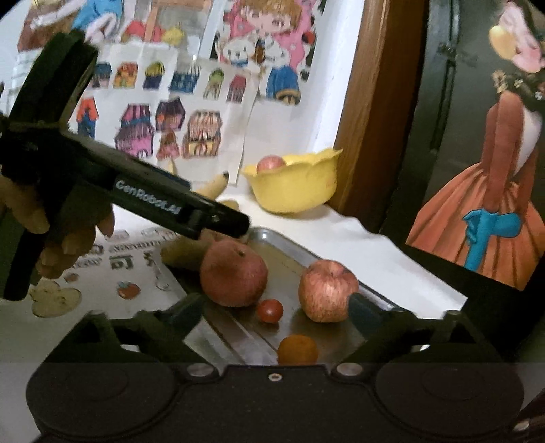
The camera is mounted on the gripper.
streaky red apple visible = YES
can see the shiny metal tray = YES
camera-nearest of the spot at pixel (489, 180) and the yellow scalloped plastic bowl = the yellow scalloped plastic bowl
